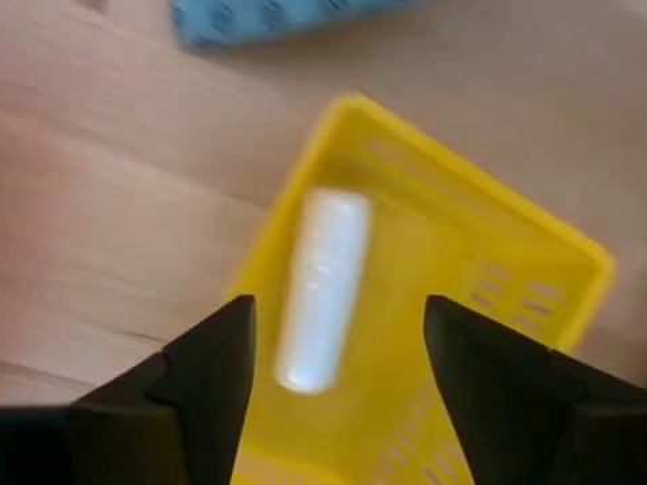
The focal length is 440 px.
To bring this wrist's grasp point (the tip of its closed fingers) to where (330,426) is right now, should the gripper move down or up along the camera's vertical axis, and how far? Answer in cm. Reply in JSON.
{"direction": "down", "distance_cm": 6.5}

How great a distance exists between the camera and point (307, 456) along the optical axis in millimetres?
198

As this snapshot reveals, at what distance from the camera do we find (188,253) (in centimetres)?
17.7

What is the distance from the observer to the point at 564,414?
6.0 centimetres

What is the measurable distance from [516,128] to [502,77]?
0.076 ft

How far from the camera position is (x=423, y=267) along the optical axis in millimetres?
195

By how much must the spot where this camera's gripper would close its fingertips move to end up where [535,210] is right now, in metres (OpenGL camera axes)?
(0.062, 0.028, -0.033)

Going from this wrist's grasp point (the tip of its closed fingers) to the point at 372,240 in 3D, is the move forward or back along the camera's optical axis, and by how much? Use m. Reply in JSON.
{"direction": "forward", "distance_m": 0.079}

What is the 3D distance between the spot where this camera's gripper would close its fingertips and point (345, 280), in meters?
0.042

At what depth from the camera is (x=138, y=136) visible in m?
0.166

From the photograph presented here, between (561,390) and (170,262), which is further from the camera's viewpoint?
(170,262)

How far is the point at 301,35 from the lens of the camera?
172 millimetres

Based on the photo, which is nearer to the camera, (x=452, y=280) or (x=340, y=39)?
(x=340, y=39)

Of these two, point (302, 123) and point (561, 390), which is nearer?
point (561, 390)

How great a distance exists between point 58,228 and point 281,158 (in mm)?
91

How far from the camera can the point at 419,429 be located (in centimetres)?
18.4

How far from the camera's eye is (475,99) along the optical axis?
190 mm

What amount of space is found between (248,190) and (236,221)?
0.045ft

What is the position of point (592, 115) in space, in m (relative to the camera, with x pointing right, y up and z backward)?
(0.122, 0.058, -0.202)

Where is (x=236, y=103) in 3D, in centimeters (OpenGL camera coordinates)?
(-3.4, 5.5, -17.1)

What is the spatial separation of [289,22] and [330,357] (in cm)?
11.3

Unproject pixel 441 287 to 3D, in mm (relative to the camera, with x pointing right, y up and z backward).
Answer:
(53, -20, -198)

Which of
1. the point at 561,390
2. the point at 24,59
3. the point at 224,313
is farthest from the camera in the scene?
the point at 24,59

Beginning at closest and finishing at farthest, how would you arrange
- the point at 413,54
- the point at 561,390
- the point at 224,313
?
the point at 561,390
the point at 224,313
the point at 413,54

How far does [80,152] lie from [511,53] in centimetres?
18.2

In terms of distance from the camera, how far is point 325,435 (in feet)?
0.651

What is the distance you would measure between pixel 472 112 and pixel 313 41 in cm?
7.4
